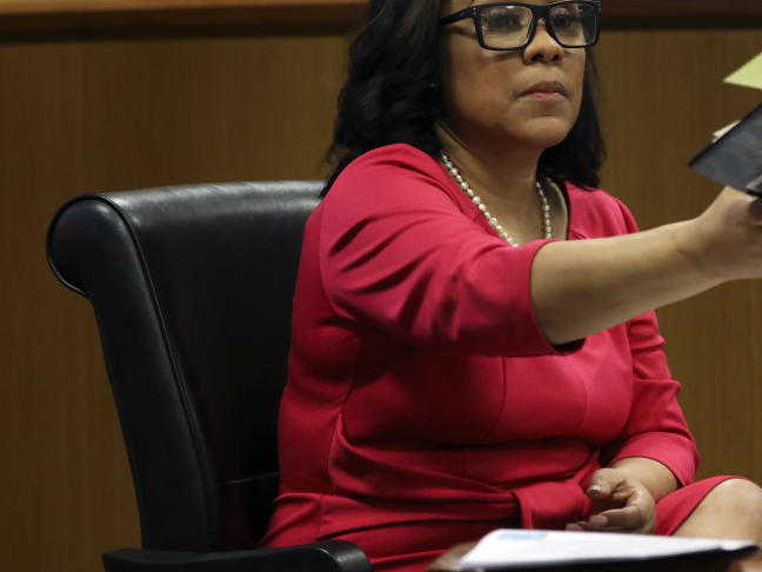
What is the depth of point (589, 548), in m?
5.212
